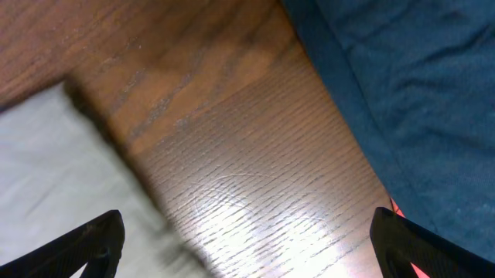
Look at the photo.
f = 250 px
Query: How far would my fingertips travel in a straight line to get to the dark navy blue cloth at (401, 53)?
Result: 14.9cm.
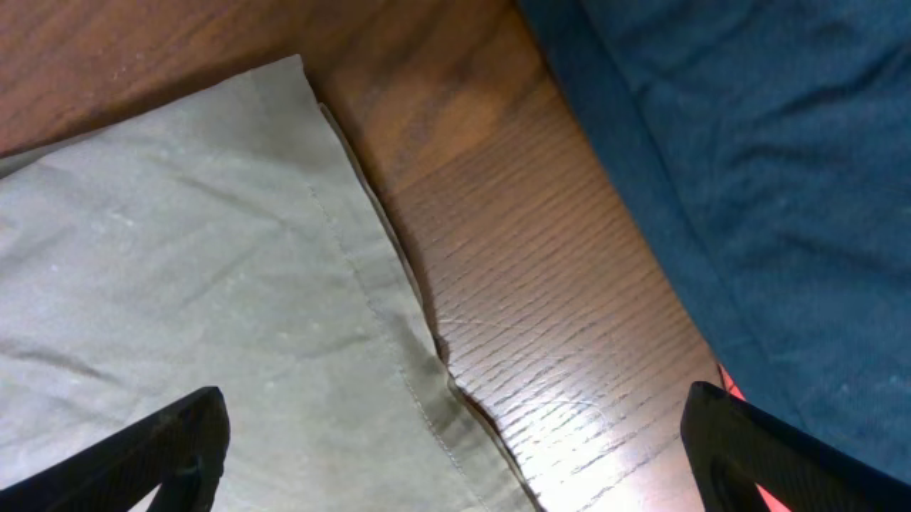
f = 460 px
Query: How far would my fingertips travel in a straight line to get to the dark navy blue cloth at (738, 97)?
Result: 14.9cm.
